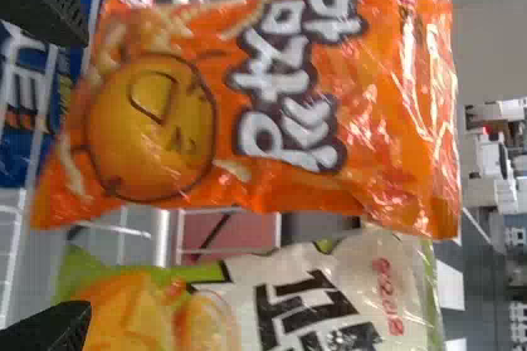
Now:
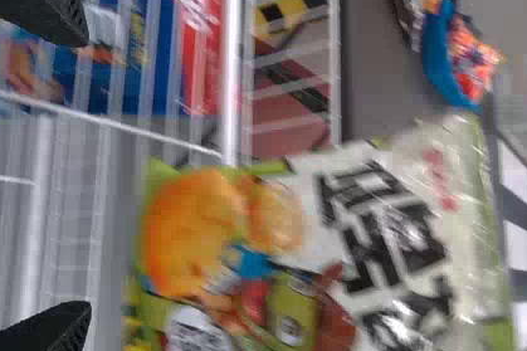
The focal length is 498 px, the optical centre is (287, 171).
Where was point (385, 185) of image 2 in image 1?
[328, 300]
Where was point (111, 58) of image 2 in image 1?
[33, 125]
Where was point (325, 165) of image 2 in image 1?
[264, 272]
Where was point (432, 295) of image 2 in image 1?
out of view
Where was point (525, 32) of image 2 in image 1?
[460, 86]
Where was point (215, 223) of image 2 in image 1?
[137, 339]
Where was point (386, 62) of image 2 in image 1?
hidden
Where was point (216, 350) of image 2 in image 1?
out of view
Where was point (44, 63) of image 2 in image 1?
out of view
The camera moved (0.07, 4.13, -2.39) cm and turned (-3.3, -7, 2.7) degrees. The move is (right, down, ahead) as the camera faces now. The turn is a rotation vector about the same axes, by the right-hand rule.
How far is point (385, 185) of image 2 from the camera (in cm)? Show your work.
In image 1: (328, 300)
Lens distortion: small
With the camera's turn undone = (328, 300) rotated by (3.3, 7, -2.7) degrees = (395, 268)
Parallax in y = 268 - 185 = 83 px
Pixels from centre = 268 - 171 = 97 px
Depth = (focal length * move down - pixels from centre * move ahead) / parallax = (498 * 4.13 - 97 * (-2.39)) / 83 = (2056.74 - (-231.83)) / 83 = 2288.57 / 83 = 27.6 cm
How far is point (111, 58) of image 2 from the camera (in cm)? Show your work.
In image 1: (33, 125)
Lens distortion: small
With the camera's turn undone = (33, 125) rotated by (3.3, 7, -2.7) degrees = (102, 109)
Parallax in y = 109 - 58 = 51 px
Pixels from centre = 109 - 171 = -62 px
Depth = (focal length * move down - pixels from centre * move ahead) / parallax = (498 * 4.13 - (-62) * (-2.39)) / 51 = (2056.74 - 148.18) / 51 = 1908.56 / 51 = 37.4 cm
